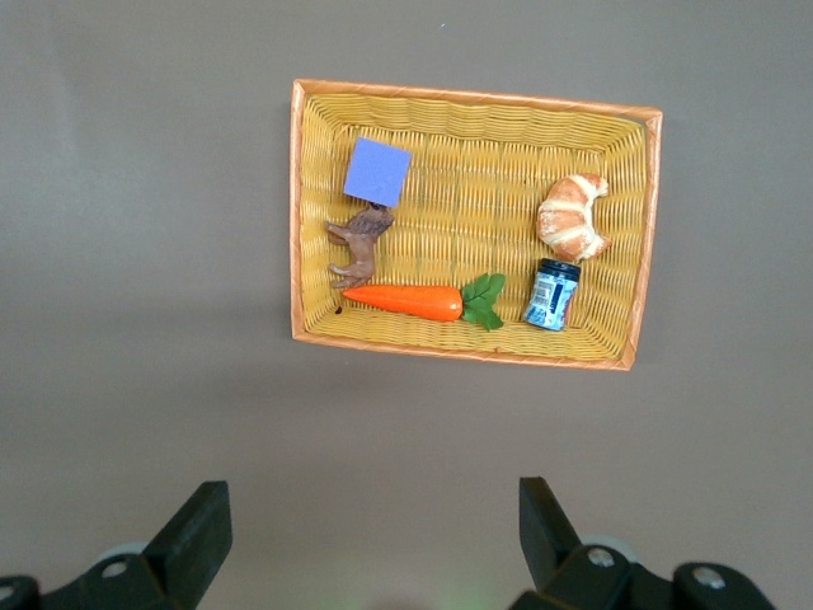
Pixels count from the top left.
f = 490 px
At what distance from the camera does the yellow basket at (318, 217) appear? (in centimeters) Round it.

I'd say 57 centimeters.

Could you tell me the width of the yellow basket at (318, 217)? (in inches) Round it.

Approximately 16 inches.

